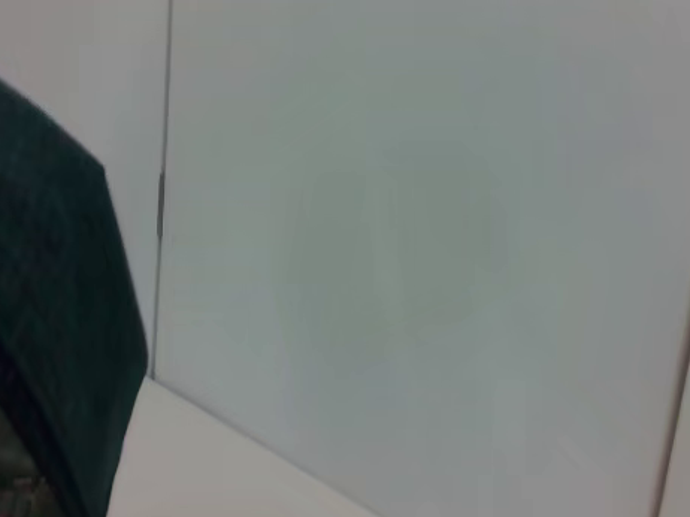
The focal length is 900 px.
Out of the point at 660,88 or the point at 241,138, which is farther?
the point at 241,138

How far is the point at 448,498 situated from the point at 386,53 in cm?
23.1

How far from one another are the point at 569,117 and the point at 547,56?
28 mm

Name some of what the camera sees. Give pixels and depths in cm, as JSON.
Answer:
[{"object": "white panelled wall", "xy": [486, 199], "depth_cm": 41.6}]

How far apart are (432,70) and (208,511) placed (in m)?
0.284

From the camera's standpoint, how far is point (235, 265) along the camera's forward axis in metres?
0.578

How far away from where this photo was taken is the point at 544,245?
397 mm

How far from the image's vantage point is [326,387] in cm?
53.1

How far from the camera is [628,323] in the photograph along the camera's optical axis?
0.373 metres

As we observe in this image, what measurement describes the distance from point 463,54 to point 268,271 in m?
0.202

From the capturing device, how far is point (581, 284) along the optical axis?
1.266ft

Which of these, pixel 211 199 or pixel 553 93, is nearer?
pixel 553 93

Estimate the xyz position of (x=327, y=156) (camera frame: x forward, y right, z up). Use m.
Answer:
(0.492, -0.009, 0.056)

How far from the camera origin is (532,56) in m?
0.384

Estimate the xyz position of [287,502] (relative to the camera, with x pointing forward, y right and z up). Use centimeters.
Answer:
(53.8, -3.4, -14.5)

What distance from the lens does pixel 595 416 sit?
392mm

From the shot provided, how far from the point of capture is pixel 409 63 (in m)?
0.436

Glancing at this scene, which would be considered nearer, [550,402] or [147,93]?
[550,402]
